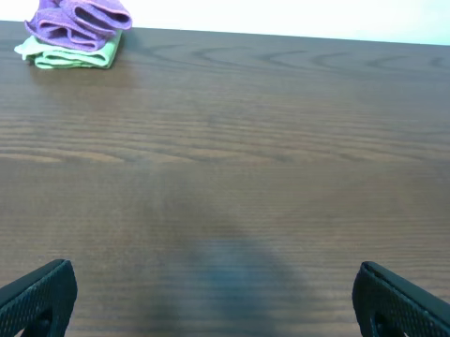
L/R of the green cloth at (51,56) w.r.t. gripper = left
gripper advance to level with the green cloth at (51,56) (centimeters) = 37.1
